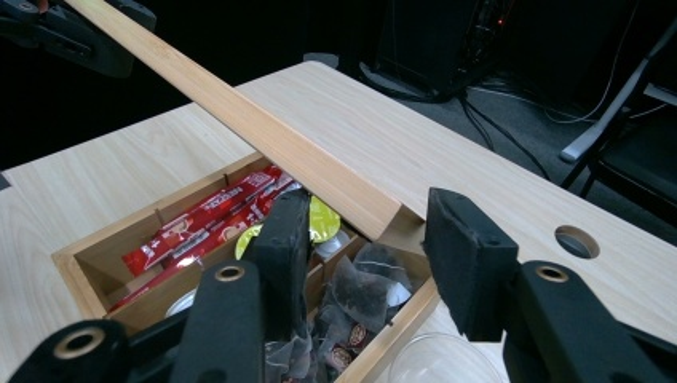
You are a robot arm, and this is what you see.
Can you measure point 422,112 to point 345,280?
1. 163 cm
2. 239 cm
Answer:
1. 163 cm
If you measured from the camera, would point 289,161 or point 444,101 be closer?
1. point 444,101
2. point 289,161
Answer:
2. point 289,161
What's the camera's distance to point 18,335?
1. 51 cm
2. 88 cm
3. 152 cm
4. 29 cm
Answer:
4. 29 cm
Tell me how far into the scene point 345,280 sits, measured from the camera.
1. 200 cm
2. 27 cm
3. 53 cm
4. 102 cm
Answer:
2. 27 cm
